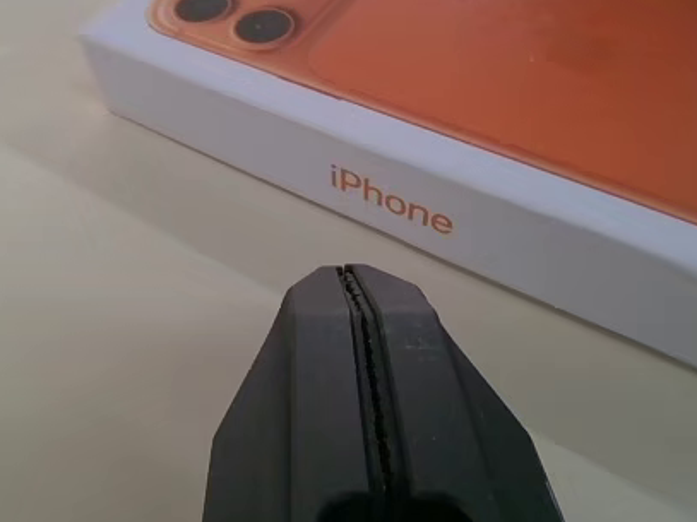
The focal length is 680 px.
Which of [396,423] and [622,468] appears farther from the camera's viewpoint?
[622,468]

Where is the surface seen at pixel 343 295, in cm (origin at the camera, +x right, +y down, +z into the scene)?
(-0.1, 0.4, 8.3)

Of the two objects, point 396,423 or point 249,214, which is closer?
point 396,423

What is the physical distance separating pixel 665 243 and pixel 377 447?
0.079m

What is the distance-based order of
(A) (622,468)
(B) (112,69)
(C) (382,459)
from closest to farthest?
1. (C) (382,459)
2. (A) (622,468)
3. (B) (112,69)

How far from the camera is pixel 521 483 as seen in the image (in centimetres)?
6.4

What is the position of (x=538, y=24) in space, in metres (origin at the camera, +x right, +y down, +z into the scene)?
(0.043, -0.054, 0.156)

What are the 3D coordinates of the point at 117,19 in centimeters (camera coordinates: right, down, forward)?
(-5.8, -6.1, 16.3)

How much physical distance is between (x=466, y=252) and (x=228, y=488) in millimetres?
92

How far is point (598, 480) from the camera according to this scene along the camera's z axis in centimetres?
12.4

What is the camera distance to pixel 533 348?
14.2 cm

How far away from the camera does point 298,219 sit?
161mm

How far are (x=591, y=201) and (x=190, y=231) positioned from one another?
0.086 m

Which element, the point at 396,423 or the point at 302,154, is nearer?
the point at 396,423

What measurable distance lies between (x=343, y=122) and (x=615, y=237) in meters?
0.056

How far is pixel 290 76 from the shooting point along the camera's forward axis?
14.8 cm

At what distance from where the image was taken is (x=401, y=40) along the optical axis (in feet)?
0.505

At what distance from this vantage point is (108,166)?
170 millimetres

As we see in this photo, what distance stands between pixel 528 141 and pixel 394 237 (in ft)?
0.118

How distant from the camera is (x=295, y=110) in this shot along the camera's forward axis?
0.142m

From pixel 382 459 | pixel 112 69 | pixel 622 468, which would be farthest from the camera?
pixel 112 69

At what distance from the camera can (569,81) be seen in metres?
0.144

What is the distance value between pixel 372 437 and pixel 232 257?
0.094 metres
